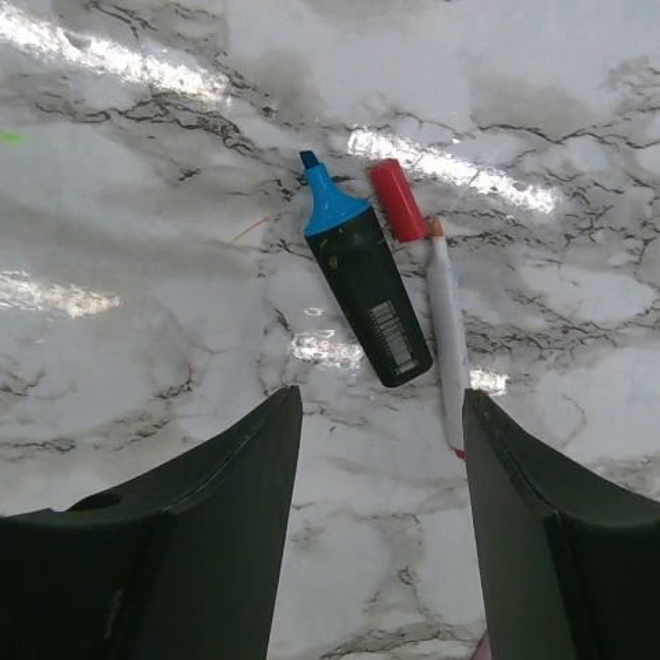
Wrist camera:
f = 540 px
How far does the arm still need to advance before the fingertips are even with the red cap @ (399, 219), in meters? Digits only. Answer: 0.087
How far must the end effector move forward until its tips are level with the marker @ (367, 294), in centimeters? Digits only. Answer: 6.4
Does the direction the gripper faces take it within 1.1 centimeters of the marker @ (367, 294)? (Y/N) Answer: N.
